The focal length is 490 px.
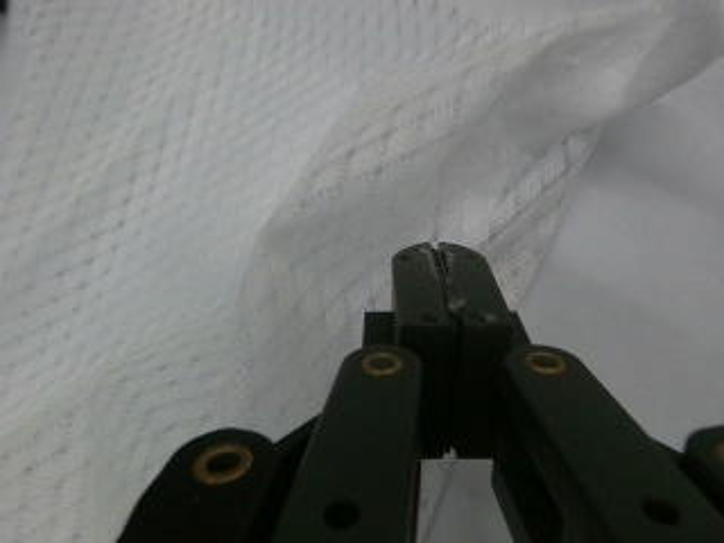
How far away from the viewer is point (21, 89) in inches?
7.77

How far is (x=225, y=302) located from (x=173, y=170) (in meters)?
0.056

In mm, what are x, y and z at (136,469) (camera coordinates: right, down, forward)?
(-51, 45, 117)

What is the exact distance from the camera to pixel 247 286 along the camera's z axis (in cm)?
13.7

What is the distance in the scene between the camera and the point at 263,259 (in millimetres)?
136

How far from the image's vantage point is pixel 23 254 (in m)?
0.168

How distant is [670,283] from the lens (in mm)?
107

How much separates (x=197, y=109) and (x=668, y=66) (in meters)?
0.142

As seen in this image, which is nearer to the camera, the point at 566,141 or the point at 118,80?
the point at 566,141

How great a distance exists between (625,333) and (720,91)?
2.70 inches

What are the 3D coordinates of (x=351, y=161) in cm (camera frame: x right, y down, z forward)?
(-0.3, -3.0, 13.5)

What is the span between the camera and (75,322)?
15.5cm

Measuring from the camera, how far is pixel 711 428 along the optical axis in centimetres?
5.7

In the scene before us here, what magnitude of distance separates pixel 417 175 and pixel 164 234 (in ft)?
0.272

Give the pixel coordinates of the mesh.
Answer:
(154, 227)

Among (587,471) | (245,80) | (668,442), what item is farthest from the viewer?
(245,80)

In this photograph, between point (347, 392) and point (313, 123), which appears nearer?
point (347, 392)

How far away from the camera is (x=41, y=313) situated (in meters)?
0.158
